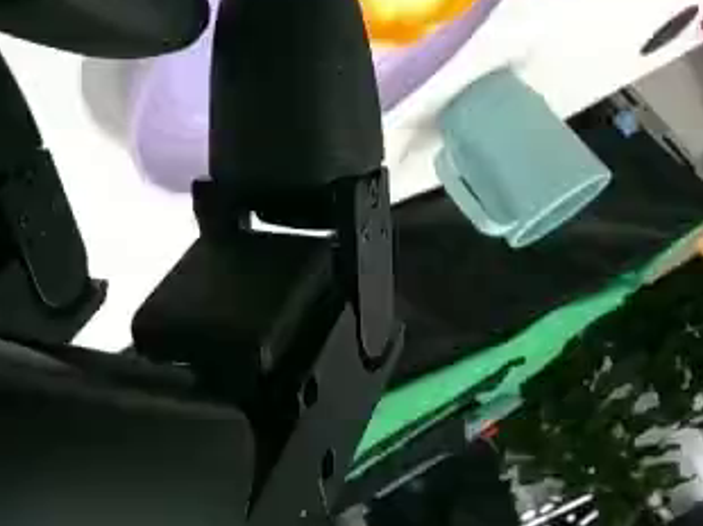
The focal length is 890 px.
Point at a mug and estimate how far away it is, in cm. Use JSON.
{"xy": [511, 166], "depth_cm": 54.4}
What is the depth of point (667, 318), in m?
3.704
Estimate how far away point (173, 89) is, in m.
0.355
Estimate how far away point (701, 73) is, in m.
2.111
